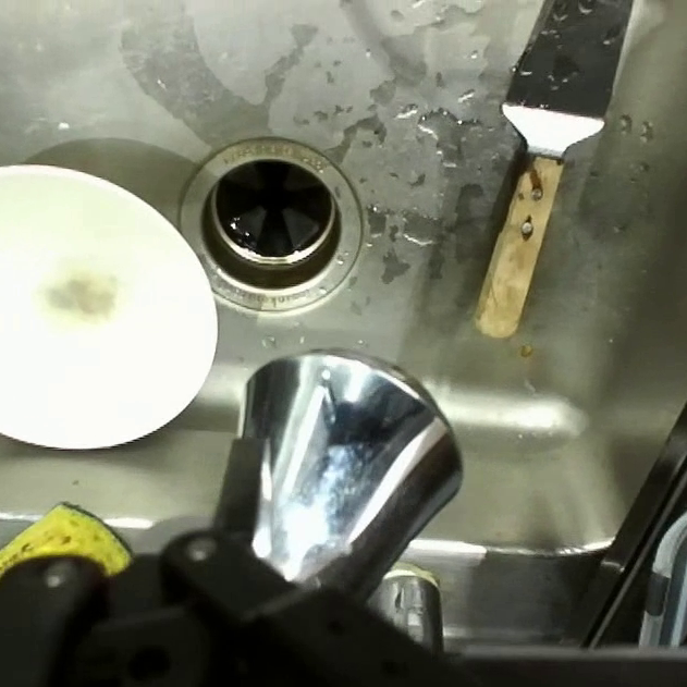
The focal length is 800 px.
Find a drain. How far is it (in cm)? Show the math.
Location: (269, 210)
Endpoints: (232, 146), (316, 300)
Size in pixels = sqrt((316 - 232)^2 + (300 - 146)^2) = 175 px
Actual size ≈ 11.4 cm
Distance = focal length * actual size / size in pixels = 800 * 11.4 / 175 = 52.1 cm
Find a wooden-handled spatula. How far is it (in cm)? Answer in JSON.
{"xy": [564, 74], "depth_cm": 44.7}
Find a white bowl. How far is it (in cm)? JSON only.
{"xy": [51, 297], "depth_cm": 47.7}
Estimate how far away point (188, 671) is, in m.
0.114
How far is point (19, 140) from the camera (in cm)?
46.0
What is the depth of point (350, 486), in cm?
18.1
